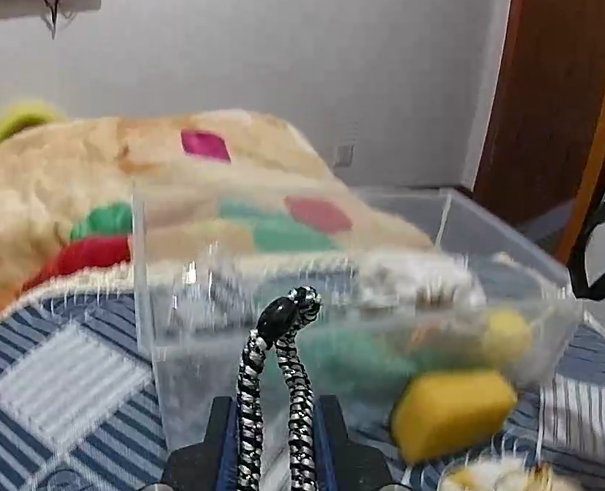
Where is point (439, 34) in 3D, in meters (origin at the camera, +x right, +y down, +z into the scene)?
(0.648, -1.005, 1.894)

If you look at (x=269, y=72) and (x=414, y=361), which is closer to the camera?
(x=414, y=361)

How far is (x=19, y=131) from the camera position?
123.2 cm

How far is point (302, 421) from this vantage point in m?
0.110

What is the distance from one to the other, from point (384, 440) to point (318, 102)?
170.0cm

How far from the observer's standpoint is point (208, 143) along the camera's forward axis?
779 mm

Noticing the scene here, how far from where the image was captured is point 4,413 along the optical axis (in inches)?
7.40

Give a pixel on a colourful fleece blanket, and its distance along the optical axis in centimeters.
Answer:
[102,169], 65.5 centimeters

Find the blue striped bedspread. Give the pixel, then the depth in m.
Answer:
(58,410), 0.196 m

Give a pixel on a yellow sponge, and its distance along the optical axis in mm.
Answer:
(453,414), 190 mm

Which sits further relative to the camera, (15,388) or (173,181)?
(173,181)

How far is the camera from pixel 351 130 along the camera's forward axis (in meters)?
1.922

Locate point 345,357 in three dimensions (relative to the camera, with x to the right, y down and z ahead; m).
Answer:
(0.019, 0.047, 0.187)

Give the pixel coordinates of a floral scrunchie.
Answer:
(511,487)

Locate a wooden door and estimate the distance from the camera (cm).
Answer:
(562, 15), 164.9 cm

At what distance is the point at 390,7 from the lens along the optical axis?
170.9 cm

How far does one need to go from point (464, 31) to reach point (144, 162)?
1898 millimetres

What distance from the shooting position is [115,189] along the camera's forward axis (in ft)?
2.024

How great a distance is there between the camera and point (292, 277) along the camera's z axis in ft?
1.159

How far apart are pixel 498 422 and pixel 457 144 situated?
229.5cm

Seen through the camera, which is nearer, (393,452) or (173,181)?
(393,452)

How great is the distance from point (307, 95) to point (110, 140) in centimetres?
116.4

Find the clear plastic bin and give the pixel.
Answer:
(198, 396)
